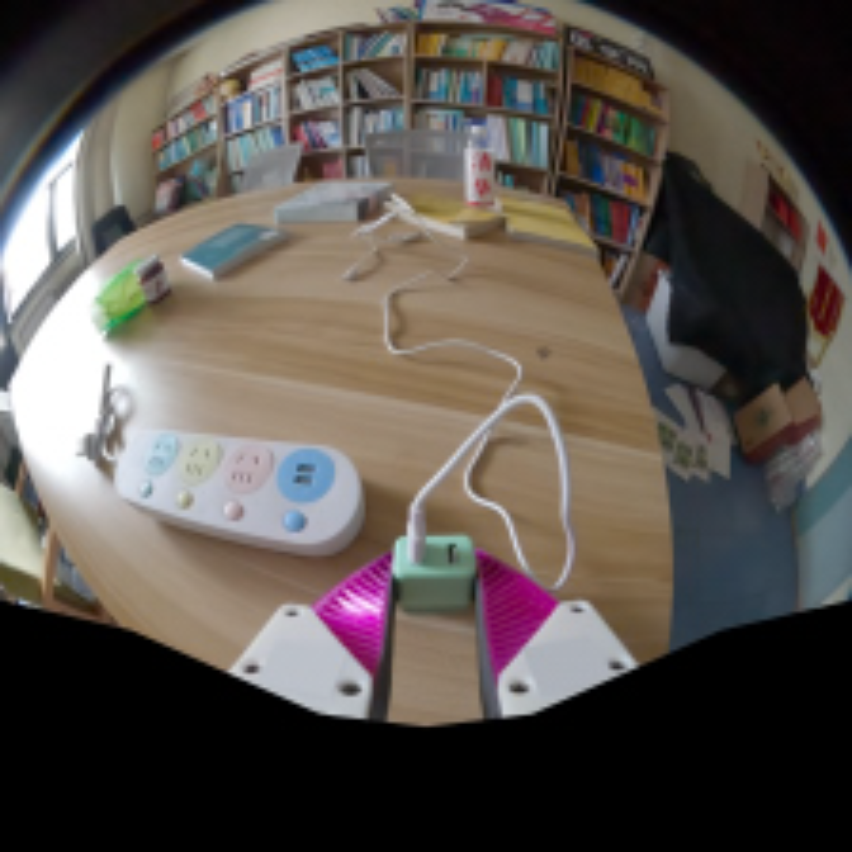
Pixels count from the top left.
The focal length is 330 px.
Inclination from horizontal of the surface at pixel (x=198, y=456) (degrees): 1
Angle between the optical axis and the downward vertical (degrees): 36
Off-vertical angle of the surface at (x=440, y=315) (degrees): 90
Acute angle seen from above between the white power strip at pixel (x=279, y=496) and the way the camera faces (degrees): 89
